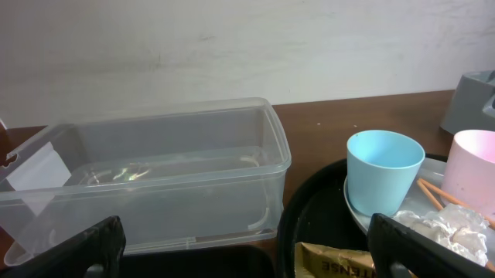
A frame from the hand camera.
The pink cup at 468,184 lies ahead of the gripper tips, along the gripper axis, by 14.4 cm.
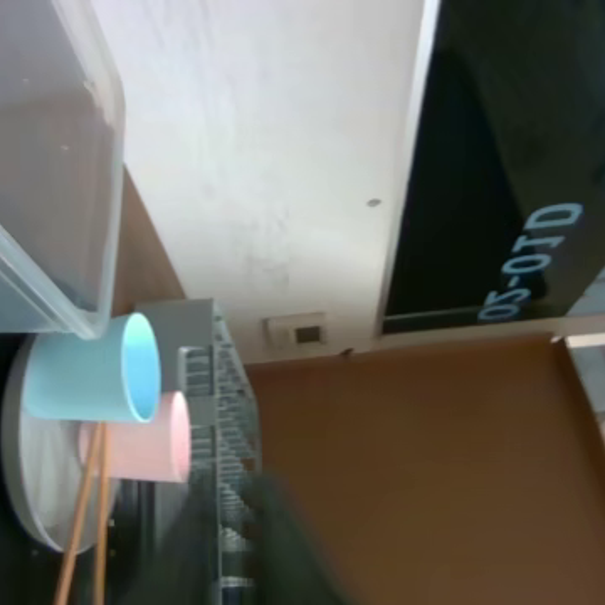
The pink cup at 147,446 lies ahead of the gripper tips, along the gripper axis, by 27.1 cm.
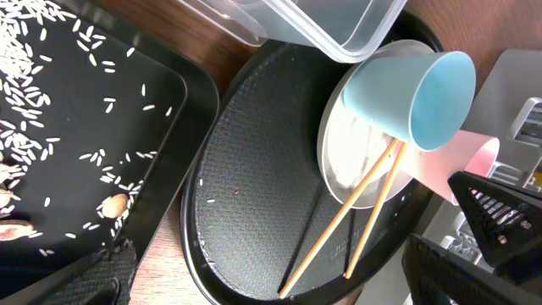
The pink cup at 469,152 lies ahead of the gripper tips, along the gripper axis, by 15.8 cm.
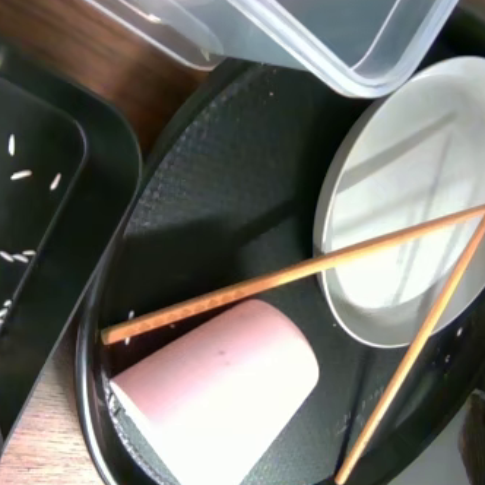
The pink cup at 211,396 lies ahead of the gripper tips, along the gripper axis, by 8.6 cm.
